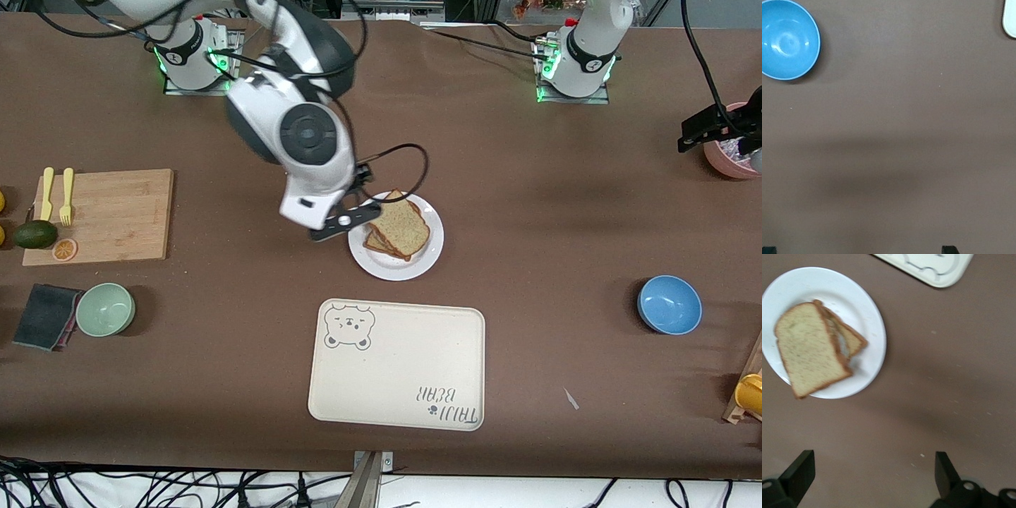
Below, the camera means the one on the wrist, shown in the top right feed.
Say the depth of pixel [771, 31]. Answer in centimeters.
52
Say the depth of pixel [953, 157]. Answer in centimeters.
60
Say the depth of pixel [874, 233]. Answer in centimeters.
63
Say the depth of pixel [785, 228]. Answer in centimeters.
61
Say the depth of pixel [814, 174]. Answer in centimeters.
59
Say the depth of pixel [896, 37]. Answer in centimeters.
55
